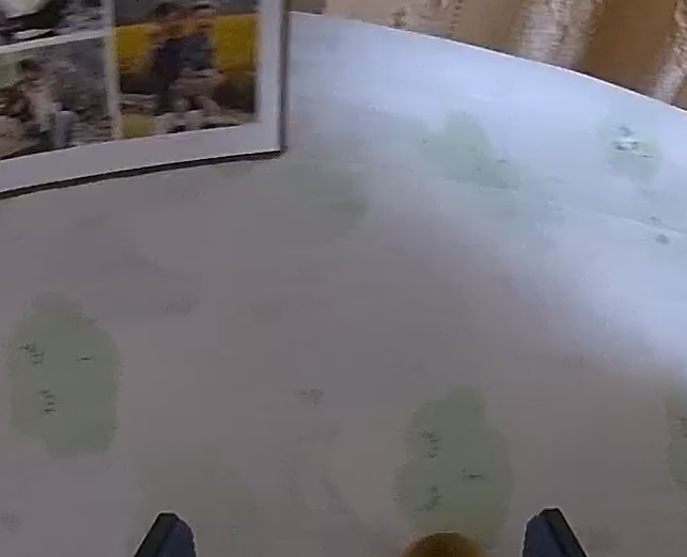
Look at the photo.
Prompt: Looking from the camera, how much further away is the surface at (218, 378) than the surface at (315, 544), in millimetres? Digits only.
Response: 35

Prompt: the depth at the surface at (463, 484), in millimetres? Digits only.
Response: 233

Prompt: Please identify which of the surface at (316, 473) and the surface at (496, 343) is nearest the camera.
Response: surface at (316, 473)

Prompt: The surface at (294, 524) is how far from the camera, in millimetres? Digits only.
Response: 214

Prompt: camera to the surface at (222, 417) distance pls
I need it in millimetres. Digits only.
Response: 236

